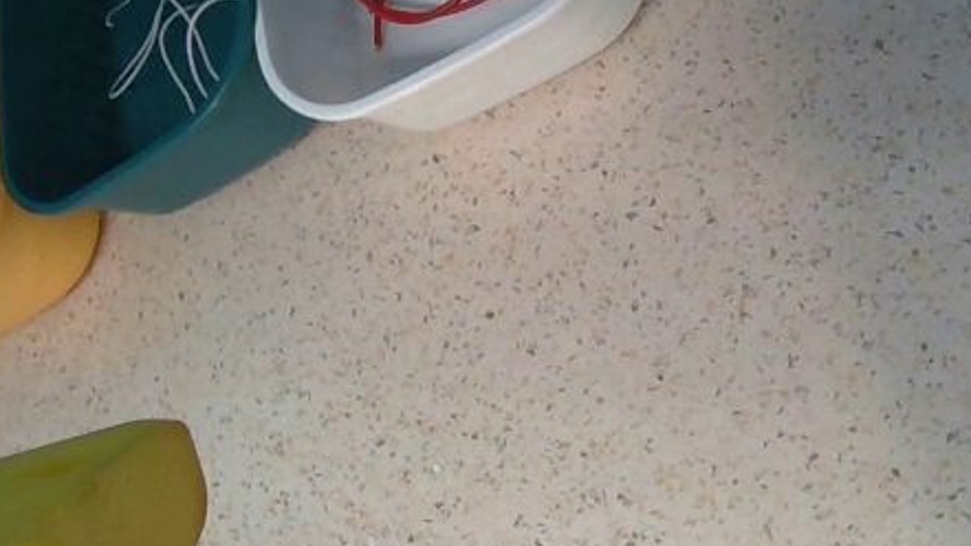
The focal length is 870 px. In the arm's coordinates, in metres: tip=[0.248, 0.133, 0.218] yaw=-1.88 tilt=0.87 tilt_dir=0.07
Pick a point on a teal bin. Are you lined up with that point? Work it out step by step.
Teal bin: pixel (106, 130)
Going straight down, the gripper lands at: (889, 445)
Error right in the picture ~ -0.373 m
Error up in the picture ~ 0.157 m
Picture right, in the arm's axes = (cos(yaw), sin(yaw)) = (cos(-1.88), sin(-1.88)) = (-0.304, -0.953)
Picture up, in the arm's axes = (-sin(yaw), cos(yaw)) = (0.953, -0.304)
Move = error right * picture right + error up * picture up = -0.373 * (-0.304, -0.953) + 0.157 * (0.953, -0.304) = (0.263, 0.308) m
Goal = tip + move = (0.248, 0.133) + (0.263, 0.308) = (0.511, 0.441) m
Distance to move = sqrt(0.263**2 + 0.308**2) = 0.405 m
Lined up (within 0.02 m)? 0.405 >= 0.02, so no
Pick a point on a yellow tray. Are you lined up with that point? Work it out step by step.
Yellow tray: pixel (18, 263)
Going straight down, the gripper lands at: (889, 445)
Error right in the picture ~ -0.381 m
Error up in the picture ~ 0.083 m
Picture right, in the arm's axes = (cos(yaw), sin(yaw)) = (cos(-1.88), sin(-1.88)) = (-0.304, -0.953)
Picture up, in the arm's axes = (-sin(yaw), cos(yaw)) = (0.953, -0.304)
Move = error right * picture right + error up * picture up = -0.381 * (-0.304, -0.953) + 0.083 * (0.953, -0.304) = (0.195, 0.338) m
Goal = tip + move = (0.248, 0.133) + (0.195, 0.338) = (0.443, 0.471) m
Distance to move = sqrt(0.195**2 + 0.338**2) = 0.390 m
Lined up (within 0.02 m)? 0.390 >= 0.02, so no
